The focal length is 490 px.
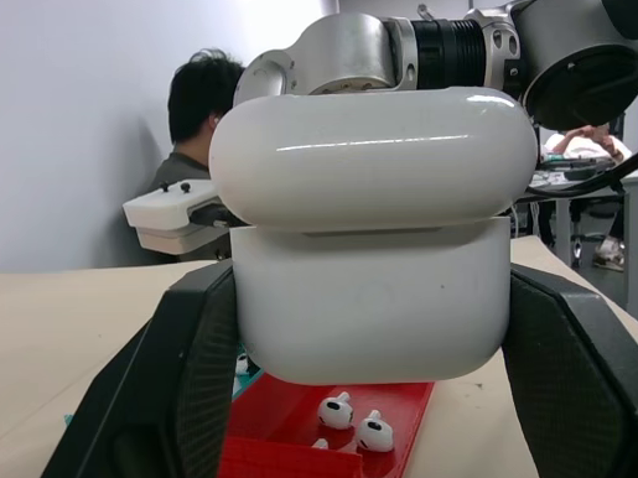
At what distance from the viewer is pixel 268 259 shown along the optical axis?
85 millimetres

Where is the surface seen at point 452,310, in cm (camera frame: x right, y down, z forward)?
(2.2, 1.2, 8.1)

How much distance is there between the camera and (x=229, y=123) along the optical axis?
8.1cm

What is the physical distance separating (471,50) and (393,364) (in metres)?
0.229

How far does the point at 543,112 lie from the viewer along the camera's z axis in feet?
0.954

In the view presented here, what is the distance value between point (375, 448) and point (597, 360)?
7.38 inches

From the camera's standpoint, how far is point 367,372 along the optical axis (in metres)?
0.086

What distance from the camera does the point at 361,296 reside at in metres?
0.082

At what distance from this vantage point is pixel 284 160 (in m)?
0.074

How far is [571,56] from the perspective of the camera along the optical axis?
26.1 centimetres

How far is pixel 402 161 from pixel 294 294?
0.096ft

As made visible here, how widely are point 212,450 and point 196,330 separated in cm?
1.9

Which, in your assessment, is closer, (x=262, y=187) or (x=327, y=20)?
(x=262, y=187)

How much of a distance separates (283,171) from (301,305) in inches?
0.93

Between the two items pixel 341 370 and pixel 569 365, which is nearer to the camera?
pixel 569 365

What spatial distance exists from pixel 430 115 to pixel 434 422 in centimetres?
24.5

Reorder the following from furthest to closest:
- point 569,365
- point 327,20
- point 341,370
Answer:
point 327,20 > point 341,370 > point 569,365

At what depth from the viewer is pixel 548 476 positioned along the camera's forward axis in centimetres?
7.2

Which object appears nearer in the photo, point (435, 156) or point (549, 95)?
point (435, 156)

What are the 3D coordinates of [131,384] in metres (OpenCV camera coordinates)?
(-0.024, 0.019, 0.063)

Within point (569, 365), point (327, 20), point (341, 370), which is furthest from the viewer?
point (327, 20)

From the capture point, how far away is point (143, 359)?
66mm

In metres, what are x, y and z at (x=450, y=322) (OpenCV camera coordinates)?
(0.022, 0.014, 0.081)
